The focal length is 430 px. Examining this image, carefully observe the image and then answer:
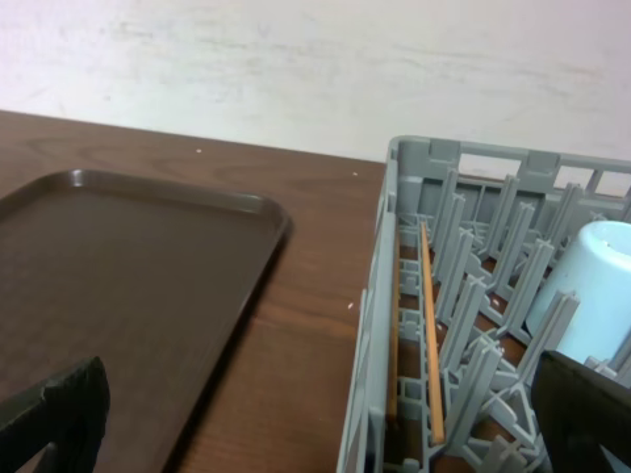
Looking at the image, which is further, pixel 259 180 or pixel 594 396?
pixel 259 180

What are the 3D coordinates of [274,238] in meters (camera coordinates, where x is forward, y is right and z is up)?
(0.423, -0.041, -0.002)

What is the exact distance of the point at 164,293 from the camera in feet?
1.187

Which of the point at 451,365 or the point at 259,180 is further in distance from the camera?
the point at 259,180

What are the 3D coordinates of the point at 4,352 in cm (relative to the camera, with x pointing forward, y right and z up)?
(30.0, -22.0, -8.2)

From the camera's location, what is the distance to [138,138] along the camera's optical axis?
63.8 cm

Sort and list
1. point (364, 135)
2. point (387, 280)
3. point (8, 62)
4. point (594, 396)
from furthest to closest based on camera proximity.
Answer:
point (8, 62)
point (364, 135)
point (387, 280)
point (594, 396)

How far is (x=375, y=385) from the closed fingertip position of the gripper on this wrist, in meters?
0.090

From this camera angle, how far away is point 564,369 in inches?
3.32

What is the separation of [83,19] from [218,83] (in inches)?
8.30

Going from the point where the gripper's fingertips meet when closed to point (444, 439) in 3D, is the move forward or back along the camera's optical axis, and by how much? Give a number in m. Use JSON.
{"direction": "forward", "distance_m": 0.151}

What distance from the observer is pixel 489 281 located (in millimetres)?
379

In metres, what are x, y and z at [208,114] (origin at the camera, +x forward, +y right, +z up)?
(0.629, -0.158, 0.180)

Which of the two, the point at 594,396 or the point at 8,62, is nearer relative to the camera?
the point at 594,396

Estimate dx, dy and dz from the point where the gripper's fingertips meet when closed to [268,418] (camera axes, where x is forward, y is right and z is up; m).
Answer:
(0.177, -0.030, -0.082)

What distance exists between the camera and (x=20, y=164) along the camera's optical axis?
546mm

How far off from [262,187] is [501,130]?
1.056ft

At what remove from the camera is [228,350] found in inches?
12.43

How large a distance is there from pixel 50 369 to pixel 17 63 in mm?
583

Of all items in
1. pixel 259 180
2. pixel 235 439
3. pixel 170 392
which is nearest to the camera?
pixel 235 439

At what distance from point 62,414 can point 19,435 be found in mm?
11

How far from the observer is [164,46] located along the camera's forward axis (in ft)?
1.932

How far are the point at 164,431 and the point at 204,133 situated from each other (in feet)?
1.584

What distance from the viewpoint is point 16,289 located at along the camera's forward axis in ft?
1.161

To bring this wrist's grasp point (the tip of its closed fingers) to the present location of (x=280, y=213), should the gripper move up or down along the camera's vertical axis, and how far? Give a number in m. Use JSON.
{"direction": "up", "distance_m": 0.059}

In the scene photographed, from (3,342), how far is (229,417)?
0.180 meters

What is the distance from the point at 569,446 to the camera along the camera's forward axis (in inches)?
3.23
